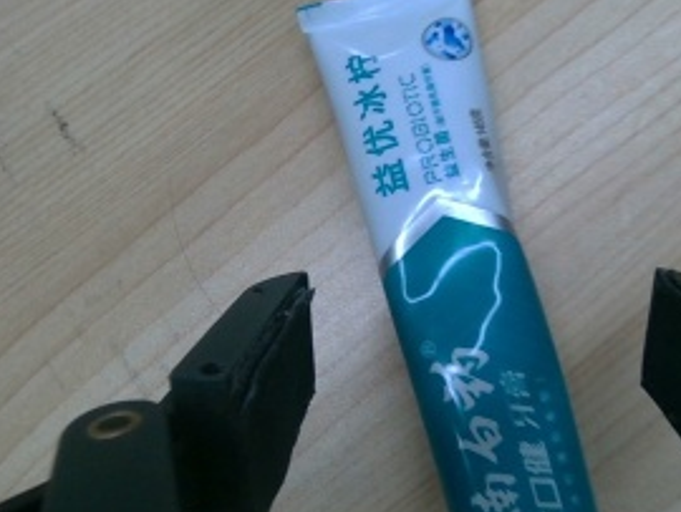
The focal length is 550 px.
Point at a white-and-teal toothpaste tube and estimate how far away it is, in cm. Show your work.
Pixel: (392, 36)
Endpoints: (390, 306), (528, 273)
Apparent size = sqrt((528 - 390)**2 + (306 - 273)**2) = 142 px
True size ~ 3.2 cm
Distance from the camera = focal length * true size / apparent size = 550 * 3.2 / 142 = 12.4 cm
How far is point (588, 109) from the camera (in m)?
0.14
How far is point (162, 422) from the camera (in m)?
0.07
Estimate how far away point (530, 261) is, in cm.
14.2
